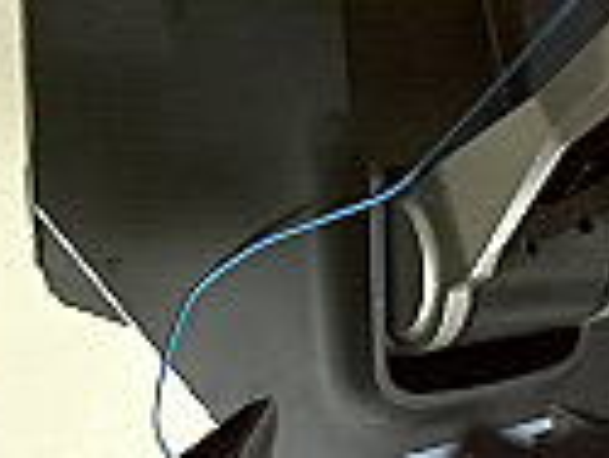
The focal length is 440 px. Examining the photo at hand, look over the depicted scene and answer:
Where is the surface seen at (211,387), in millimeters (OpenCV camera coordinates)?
(-64, 110, 312)

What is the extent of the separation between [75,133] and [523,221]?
28.9 cm

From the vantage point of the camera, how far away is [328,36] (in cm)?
35.1

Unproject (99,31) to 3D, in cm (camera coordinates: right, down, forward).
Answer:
(-14.1, -13.7, 31.6)

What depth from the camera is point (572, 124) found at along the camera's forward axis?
19.2cm

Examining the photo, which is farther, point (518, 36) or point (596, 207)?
point (518, 36)

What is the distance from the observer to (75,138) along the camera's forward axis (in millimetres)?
307

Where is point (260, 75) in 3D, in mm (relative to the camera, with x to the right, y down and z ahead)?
(-33, -116, 337)

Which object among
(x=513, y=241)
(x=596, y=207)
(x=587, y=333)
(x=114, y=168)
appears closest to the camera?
(x=596, y=207)

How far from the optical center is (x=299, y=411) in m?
0.324

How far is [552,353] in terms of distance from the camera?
381 millimetres

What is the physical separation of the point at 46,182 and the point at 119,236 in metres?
0.056

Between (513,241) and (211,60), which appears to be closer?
(513,241)

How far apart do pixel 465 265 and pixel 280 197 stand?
0.140m

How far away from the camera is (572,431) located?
0.095 meters

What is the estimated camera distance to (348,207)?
31.6 cm

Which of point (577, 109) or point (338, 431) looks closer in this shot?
point (577, 109)

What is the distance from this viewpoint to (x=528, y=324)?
305 millimetres

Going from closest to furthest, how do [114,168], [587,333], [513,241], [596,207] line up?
[596,207] < [513,241] < [114,168] < [587,333]

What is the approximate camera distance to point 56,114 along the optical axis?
306 millimetres

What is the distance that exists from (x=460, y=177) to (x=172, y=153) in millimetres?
198

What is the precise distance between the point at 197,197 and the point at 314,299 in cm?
11.2

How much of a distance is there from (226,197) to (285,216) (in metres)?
0.044
